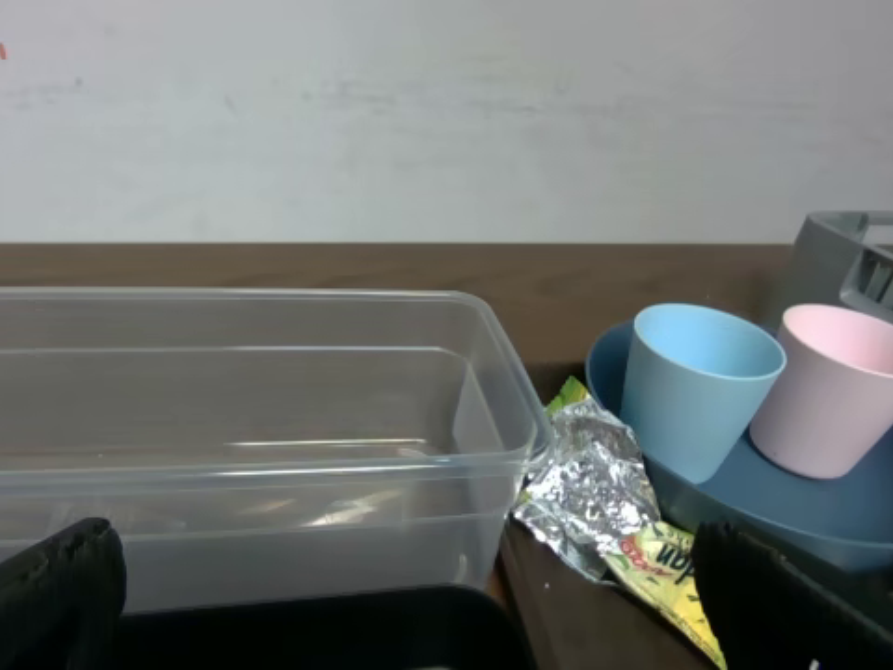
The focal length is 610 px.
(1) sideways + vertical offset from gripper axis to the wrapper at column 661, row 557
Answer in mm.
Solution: Move the gripper 119 mm right and 144 mm down.
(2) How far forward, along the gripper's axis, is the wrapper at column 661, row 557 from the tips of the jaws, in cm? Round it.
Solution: 14 cm from the fingertips.
